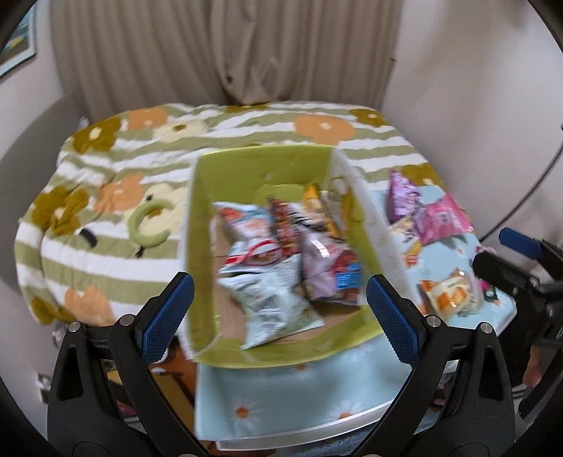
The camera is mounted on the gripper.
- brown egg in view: no
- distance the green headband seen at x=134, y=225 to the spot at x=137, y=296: 0.22 metres
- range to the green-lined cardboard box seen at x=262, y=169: 0.36 metres
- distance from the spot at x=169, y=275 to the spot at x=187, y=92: 0.99 metres
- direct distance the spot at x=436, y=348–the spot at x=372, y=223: 0.24 metres
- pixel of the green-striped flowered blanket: x=106, y=197
